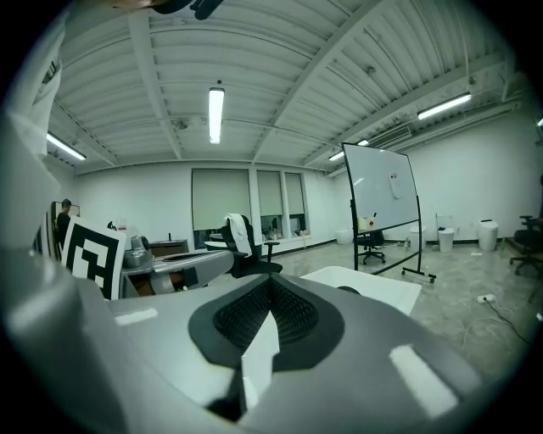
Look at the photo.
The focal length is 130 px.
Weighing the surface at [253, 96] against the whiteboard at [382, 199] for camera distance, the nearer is the whiteboard at [382, 199].
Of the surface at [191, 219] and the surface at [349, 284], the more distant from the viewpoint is the surface at [191, 219].
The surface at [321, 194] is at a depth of 14.5ft.
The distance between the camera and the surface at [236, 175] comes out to 11.5ft.
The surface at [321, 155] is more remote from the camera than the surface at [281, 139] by 1.6ft.
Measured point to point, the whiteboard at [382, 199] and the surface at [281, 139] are 8.2ft apart.
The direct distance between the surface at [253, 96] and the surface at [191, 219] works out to 9.6ft.
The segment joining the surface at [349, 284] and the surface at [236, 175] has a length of 11.5ft.
